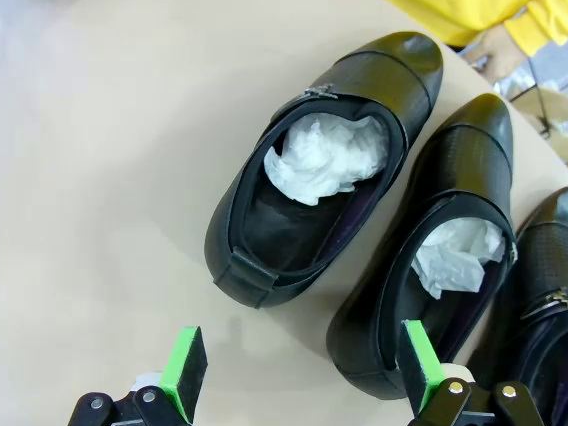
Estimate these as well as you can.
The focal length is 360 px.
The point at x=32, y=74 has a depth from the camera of 0.264 m.
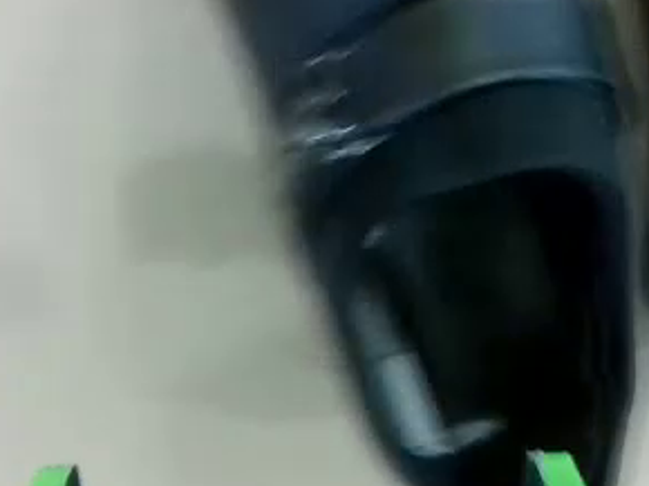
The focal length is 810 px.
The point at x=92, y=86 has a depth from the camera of 0.227 m.
